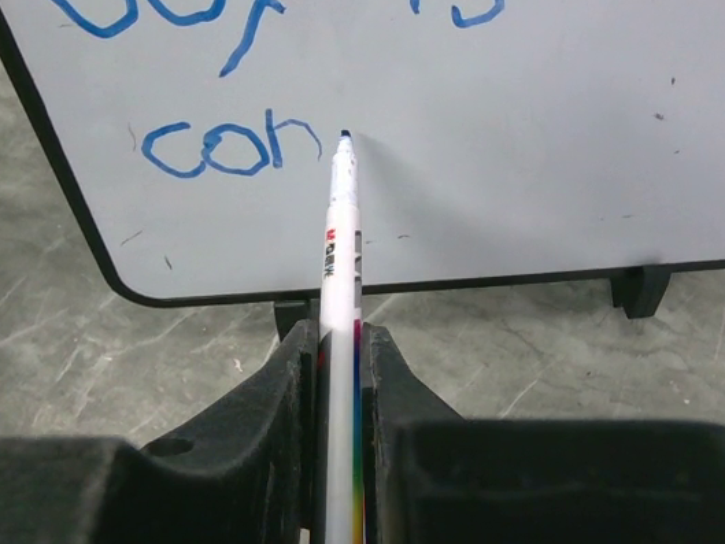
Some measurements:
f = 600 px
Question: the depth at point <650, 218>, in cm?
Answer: Somewhere near 23.7 cm.

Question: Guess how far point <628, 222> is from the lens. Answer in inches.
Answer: Depth: 9.4 in.

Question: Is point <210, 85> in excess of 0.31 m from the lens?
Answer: No

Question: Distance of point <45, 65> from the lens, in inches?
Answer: That's 6.9 in.

